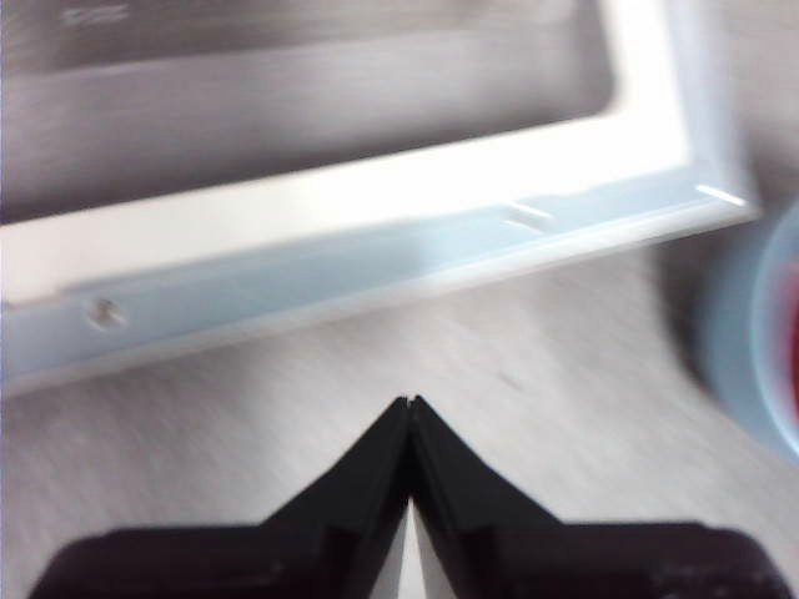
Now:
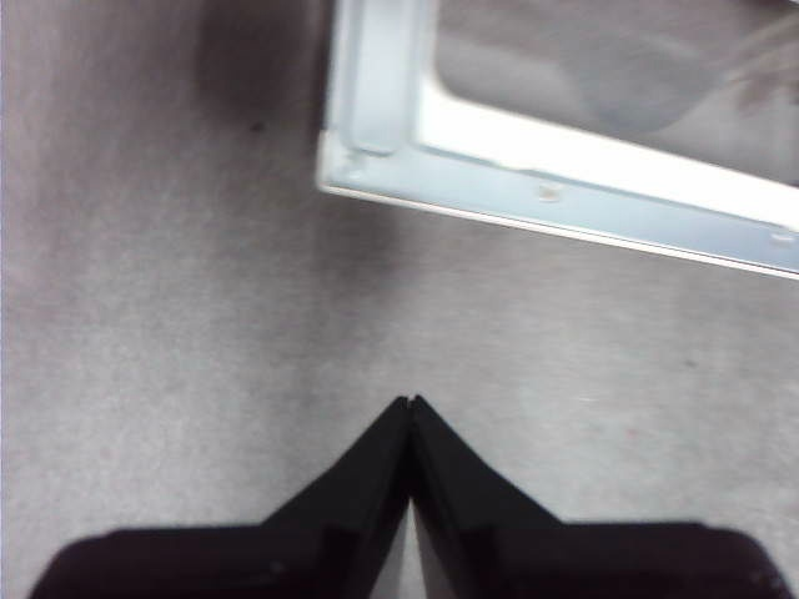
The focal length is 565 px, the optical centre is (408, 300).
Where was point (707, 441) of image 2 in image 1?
[569, 468]
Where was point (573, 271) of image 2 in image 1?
[292, 345]
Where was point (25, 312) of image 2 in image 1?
out of view
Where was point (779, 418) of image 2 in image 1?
[664, 398]
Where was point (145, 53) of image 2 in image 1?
out of view
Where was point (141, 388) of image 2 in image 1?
out of view
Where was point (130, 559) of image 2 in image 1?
on the gripper
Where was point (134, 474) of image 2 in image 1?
out of view
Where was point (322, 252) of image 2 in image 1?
out of view
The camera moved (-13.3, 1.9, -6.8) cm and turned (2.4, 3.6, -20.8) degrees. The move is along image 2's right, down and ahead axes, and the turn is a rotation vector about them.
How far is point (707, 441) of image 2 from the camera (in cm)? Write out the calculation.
Same point in image 1: (569, 468)
Lens distortion: small
Corrected for the turn = (569, 468) rotated by (-2.4, -3.6, 20.8) degrees = (460, 532)
Shift in x = 460 - 707 = -247 px
Pixels from centre = 460 - 408 = 52 px
Depth = (focal length × move right - pixels from centre × move ahead) / shift = (565 × (-13.3) - 52 × (-6.8)) / (-247) = (-7514.5 - (-353.6)) / (-247) = -7160.9 / (-247) = 29.0 cm
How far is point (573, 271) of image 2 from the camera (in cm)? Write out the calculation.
Same point in image 1: (292, 345)
Lens distortion: small
Corrected for the turn = (292, 345) rotated by (-2.4, -3.6, 20.8) degrees = (242, 318)
Shift in x = 242 - 573 = -331 px
Pixels from centre = 242 - 408 = -166 px
Depth = (focal length × move right - pixels from centre × move ahead) / shift = (565 × (-13.3) - (-166) × (-6.8)) / (-331) = (-7514.5 - 1128.8) / (-331) = -8643.3 / (-331) = 26.1 cm
